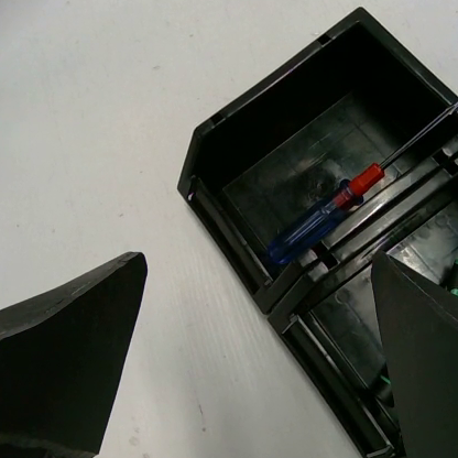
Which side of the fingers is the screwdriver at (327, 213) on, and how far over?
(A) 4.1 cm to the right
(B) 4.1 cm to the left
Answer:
(A)
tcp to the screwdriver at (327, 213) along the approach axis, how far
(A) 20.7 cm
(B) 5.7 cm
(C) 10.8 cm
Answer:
(C)
